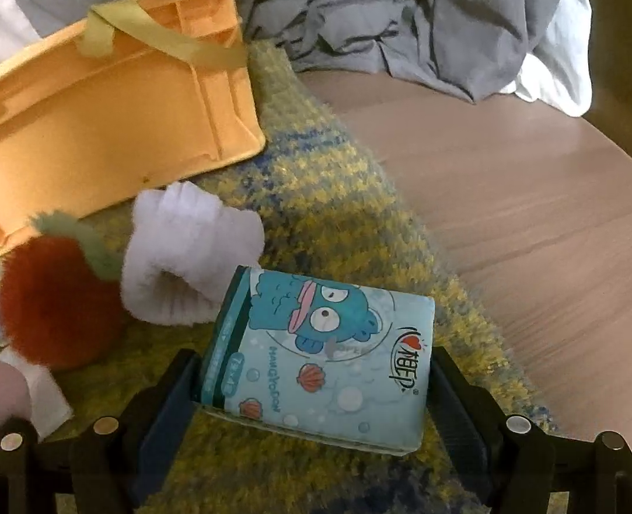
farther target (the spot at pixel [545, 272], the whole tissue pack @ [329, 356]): The spot at pixel [545, 272]
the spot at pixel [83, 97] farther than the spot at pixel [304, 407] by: 9.2 cm
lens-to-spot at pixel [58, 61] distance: 15.7 cm
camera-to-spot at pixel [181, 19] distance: 17.1 cm
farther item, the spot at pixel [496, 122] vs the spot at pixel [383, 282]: The spot at pixel [496, 122]
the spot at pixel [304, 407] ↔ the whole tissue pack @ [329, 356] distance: 1.7 cm
